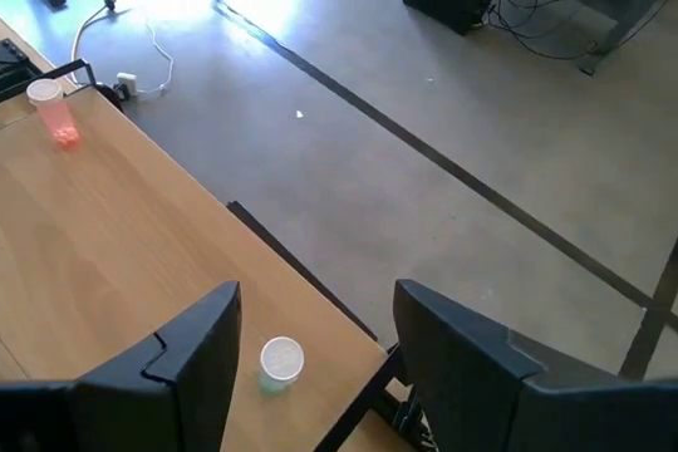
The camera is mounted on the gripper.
the pink bottle gripper-relative location - left: 21.3 cm / up: 4.4 cm / forward: 26.0 cm
the white cap at column 281, row 357 distance along gripper axis - 10.7 cm
side shift to align with the white cap at column 281, row 357 - left: 1.3 cm
tool-frame up/down offset to the white cap at column 281, row 357 - down: 10.5 cm
